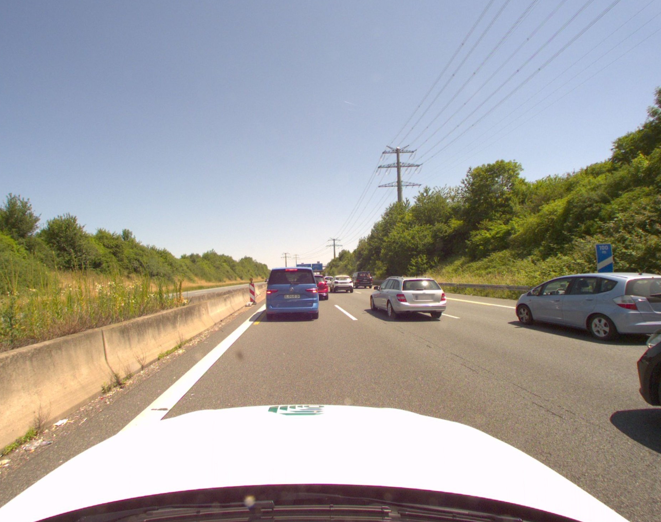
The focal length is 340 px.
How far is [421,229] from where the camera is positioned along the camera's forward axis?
49.6 m

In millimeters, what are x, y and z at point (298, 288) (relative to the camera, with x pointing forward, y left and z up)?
(11644, 1156, -950)

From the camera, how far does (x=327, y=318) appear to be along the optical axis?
40.6 feet

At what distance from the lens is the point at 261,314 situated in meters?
13.5

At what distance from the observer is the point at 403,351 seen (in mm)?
6921

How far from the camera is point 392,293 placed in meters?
12.2

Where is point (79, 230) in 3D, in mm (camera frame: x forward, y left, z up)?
(42549, 33513, 3990)

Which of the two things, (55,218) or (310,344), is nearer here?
(310,344)

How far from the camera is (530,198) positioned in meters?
38.6

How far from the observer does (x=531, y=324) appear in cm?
1053

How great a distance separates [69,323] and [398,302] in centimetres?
931

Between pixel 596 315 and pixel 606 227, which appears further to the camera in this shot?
pixel 606 227

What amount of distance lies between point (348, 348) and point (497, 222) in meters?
35.4

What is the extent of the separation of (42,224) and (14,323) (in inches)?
1860

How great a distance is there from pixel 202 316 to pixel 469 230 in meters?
37.4

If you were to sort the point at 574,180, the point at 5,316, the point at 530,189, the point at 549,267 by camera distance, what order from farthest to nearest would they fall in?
the point at 530,189 → the point at 574,180 → the point at 549,267 → the point at 5,316

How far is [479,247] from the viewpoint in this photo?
35.5 meters

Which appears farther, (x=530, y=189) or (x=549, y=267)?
(x=530, y=189)

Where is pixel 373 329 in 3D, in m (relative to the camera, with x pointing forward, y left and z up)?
(9.67, -1.11, -1.89)

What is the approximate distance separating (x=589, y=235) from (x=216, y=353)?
25.3m

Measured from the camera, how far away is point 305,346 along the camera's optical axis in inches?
290

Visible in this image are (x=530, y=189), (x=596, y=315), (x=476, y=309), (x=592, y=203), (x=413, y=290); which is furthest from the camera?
(x=530, y=189)

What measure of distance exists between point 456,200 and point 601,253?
35.8 meters
